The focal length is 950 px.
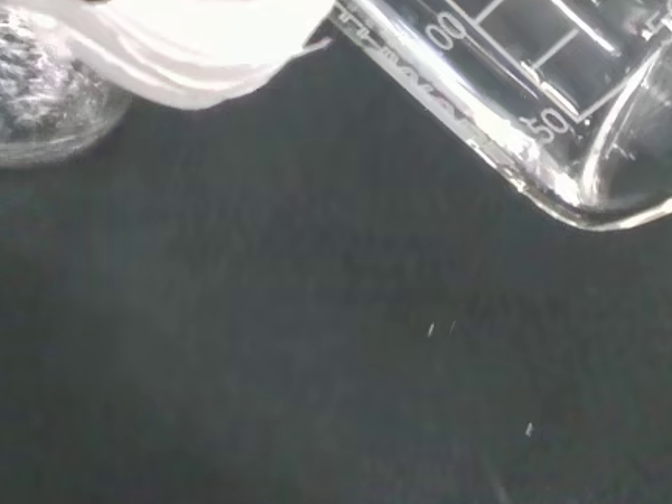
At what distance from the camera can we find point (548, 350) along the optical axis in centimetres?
29.0

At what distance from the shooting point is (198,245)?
0.248 m

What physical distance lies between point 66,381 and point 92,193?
1.90 inches

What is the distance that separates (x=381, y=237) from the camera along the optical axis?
27.6 centimetres

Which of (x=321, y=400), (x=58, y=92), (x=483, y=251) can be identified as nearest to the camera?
(x=58, y=92)

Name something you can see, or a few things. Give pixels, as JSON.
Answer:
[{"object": "tilted clear glass beaker", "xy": [605, 61]}]

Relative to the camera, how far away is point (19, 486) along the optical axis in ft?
0.686

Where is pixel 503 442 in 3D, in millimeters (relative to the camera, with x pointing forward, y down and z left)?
(271, 55, -48)

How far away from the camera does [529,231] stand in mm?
303

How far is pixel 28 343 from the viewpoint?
0.220 meters

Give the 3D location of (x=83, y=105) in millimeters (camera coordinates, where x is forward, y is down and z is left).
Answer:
(234, -36, 61)

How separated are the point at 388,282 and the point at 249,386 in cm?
5.4

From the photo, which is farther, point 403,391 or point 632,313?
point 632,313

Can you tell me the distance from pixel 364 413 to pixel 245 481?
0.128 feet

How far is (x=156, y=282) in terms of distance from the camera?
0.784 feet

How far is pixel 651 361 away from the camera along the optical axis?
1.012 ft

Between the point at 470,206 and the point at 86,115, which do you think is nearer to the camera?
the point at 86,115

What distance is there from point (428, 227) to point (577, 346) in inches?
2.43
